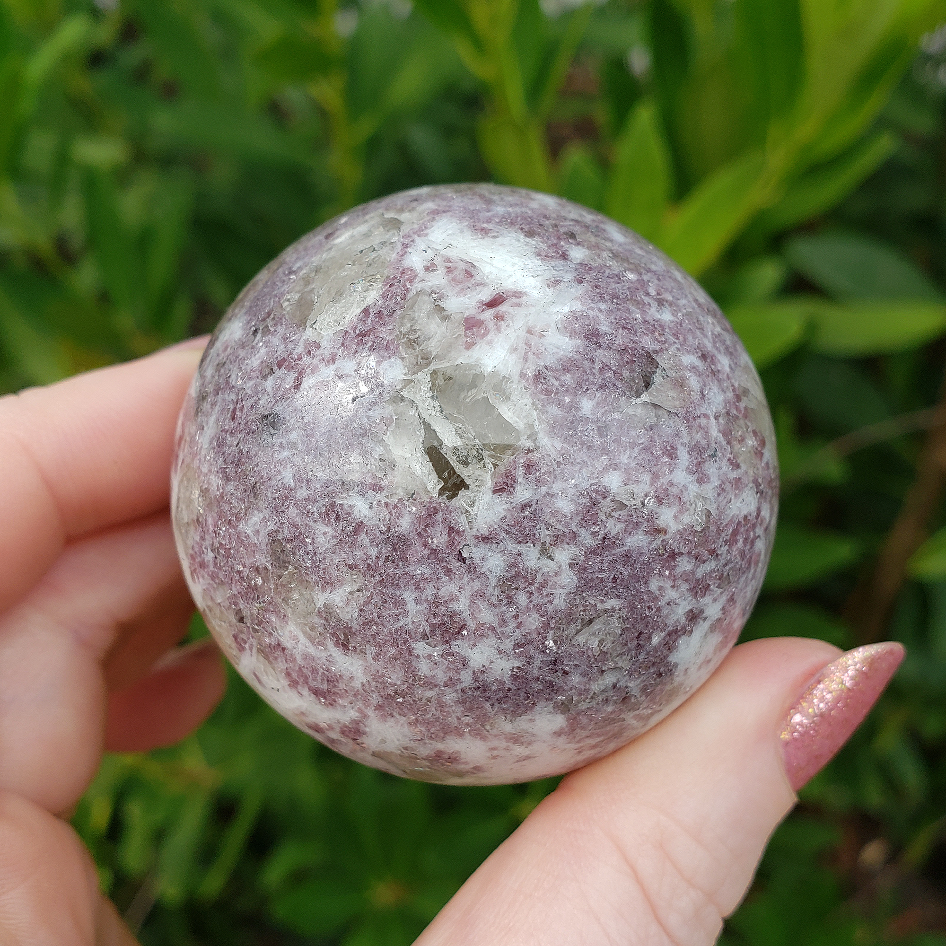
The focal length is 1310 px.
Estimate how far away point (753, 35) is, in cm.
15.8
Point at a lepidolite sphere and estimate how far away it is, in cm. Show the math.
Pixel: (475, 482)
Edge pixels: (181, 444), (773, 525)
Apparent size = √((773 - 181)² + (525 - 444)²) = 598 px
Real size ≈ 5.7 cm
Depth = focal length × real size / apparent size = 1310 × 5.7 / 598 = 12.5 cm
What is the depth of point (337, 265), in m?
0.131
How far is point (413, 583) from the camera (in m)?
0.121
